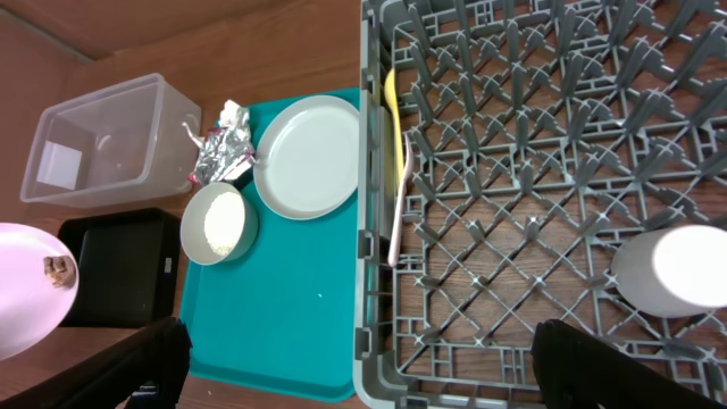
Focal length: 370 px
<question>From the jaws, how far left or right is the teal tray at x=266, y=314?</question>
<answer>13cm to the left.</answer>
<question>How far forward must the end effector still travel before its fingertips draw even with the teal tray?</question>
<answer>Approx. 32cm.</answer>
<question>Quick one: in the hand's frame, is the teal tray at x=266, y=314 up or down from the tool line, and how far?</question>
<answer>28cm down.</answer>
